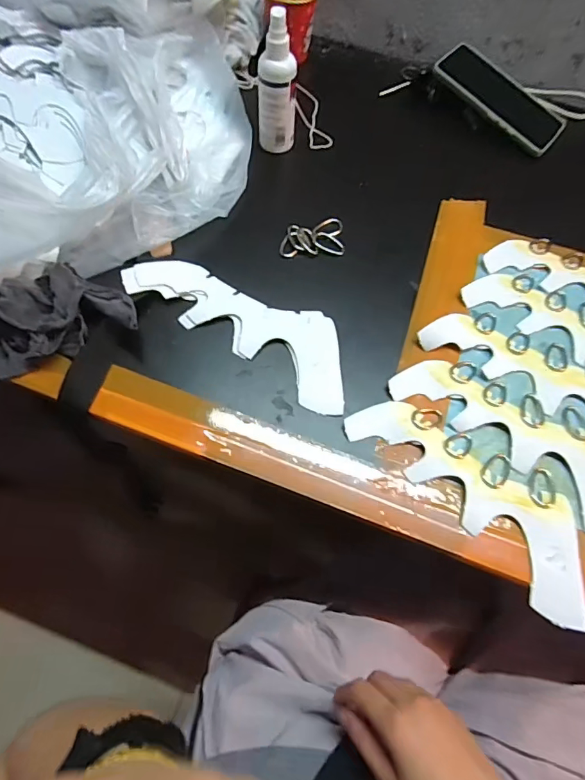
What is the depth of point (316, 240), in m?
0.476
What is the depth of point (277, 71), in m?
0.467
